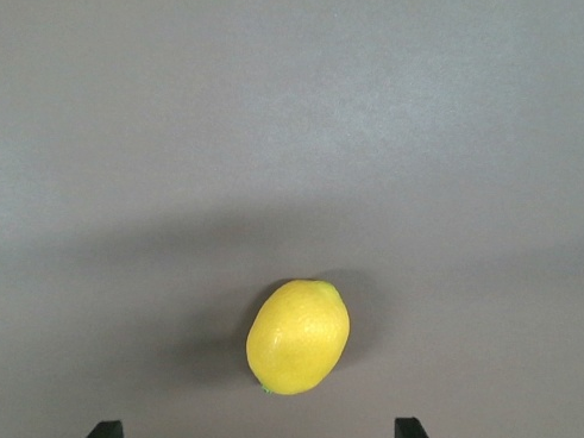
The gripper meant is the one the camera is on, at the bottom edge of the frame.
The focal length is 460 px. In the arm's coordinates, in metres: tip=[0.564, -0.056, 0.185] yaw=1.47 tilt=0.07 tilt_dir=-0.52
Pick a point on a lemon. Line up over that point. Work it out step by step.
Lemon: at (296, 339)
Going straight down, the gripper lands at: (278, 309)
Error right in the picture ~ 0.013 m
Error up in the picture ~ -0.017 m
Picture right, in the arm's axes = (cos(yaw), sin(yaw)) = (cos(1.47), sin(1.47)) = (0.101, 0.995)
Picture up, in the arm's axes = (-sin(yaw), cos(yaw)) = (-0.995, 0.101)
Move = error right * picture right + error up * picture up = 0.013 * (0.101, 0.995) + (-0.017) * (-0.995, 0.101) = (0.018, 0.011) m
Target = tip + move = (0.564, -0.056) + (0.018, 0.011) = (0.582, -0.045) m
Length of the move = sqrt(0.018**2 + 0.011**2) = 0.021 m
Lined up before the move (within 0.02 m)? 0.021 >= 0.02, so no
